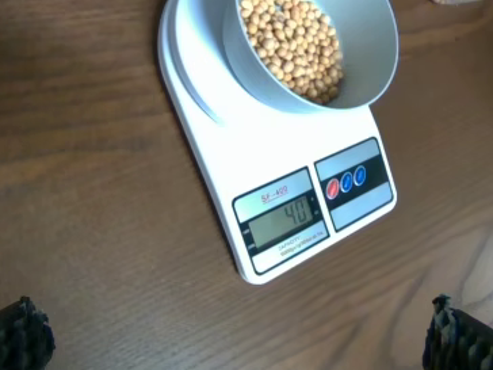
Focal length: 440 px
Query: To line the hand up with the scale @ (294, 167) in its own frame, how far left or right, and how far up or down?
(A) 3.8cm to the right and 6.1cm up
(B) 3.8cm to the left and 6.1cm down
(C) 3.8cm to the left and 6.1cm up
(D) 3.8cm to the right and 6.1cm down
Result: D
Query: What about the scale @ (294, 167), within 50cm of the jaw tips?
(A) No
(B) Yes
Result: B
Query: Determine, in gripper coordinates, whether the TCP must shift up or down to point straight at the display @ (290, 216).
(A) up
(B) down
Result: B
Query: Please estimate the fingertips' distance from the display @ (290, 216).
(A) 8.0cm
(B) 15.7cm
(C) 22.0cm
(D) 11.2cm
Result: C
